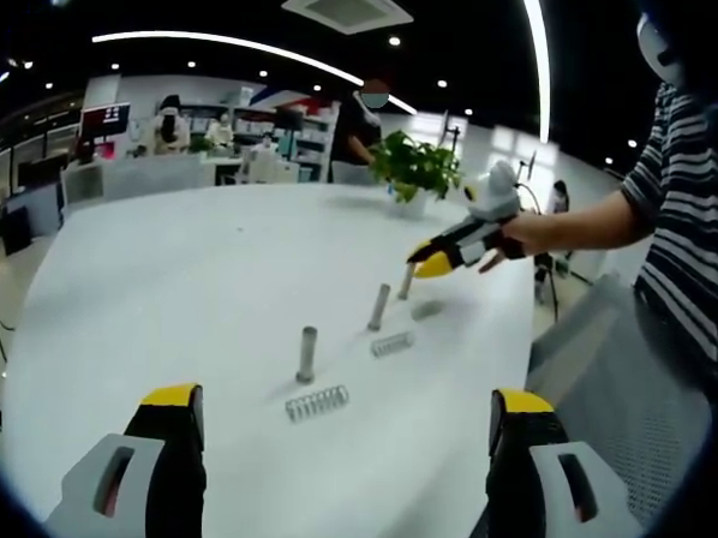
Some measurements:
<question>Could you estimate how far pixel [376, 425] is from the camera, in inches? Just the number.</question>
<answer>7.1</answer>
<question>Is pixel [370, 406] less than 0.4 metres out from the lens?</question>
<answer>Yep.</answer>
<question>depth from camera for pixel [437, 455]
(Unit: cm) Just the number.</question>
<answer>15.6</answer>
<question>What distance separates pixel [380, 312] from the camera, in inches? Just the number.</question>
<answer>11.4</answer>
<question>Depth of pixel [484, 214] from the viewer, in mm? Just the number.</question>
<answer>311</answer>
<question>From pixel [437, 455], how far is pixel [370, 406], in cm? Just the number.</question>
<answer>7.4</answer>
